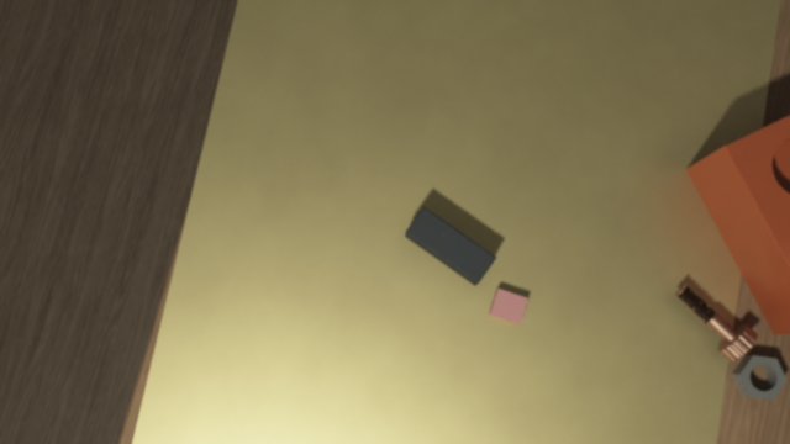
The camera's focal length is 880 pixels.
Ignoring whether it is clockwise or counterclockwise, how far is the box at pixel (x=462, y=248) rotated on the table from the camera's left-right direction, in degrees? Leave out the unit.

35

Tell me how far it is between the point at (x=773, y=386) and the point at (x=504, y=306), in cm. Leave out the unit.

17.4

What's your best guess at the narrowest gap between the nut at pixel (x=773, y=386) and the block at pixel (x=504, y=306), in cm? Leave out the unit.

13.9

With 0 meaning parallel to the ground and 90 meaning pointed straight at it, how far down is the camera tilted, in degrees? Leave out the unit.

82

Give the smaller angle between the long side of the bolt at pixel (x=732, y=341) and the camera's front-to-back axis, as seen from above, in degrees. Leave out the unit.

48

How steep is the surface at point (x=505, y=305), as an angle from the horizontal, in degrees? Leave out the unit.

0

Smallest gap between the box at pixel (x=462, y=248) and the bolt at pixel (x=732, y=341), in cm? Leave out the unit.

11.7

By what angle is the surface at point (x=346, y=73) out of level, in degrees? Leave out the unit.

0

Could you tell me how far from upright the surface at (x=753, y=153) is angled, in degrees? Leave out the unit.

90

